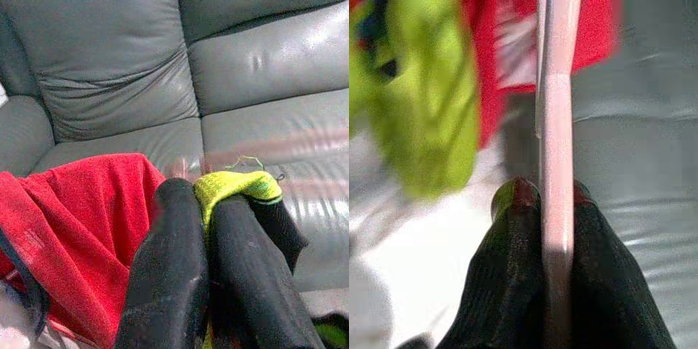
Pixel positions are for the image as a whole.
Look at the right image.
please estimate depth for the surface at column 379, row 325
Approximately 25.5 inches.

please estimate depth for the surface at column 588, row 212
Approximately 2.8 inches.

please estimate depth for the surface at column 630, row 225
Approximately 17.1 inches.

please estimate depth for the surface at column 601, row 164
Approximately 18.6 inches.

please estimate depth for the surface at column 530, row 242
Approximately 2.5 inches.

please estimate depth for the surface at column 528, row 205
Approximately 2.9 inches.

